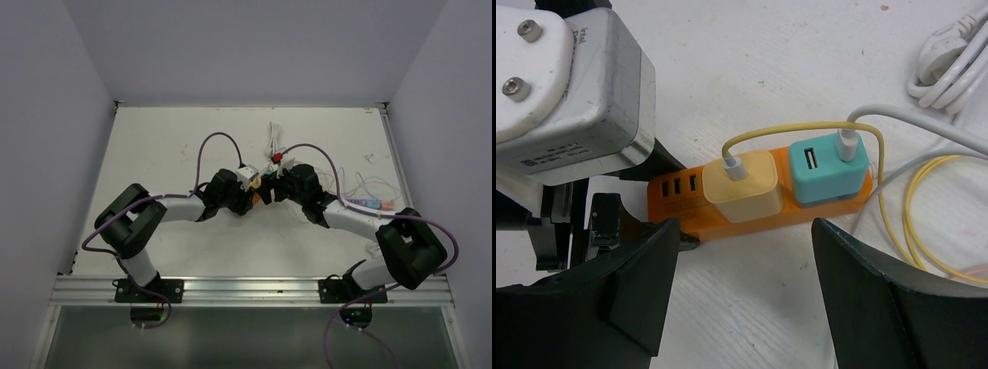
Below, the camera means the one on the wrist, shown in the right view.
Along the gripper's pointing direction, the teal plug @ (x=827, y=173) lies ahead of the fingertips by 3 cm.
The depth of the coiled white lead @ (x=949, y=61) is 21 cm.
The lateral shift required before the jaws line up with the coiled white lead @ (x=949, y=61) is 14 cm to the right.
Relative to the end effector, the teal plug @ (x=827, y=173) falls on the right.
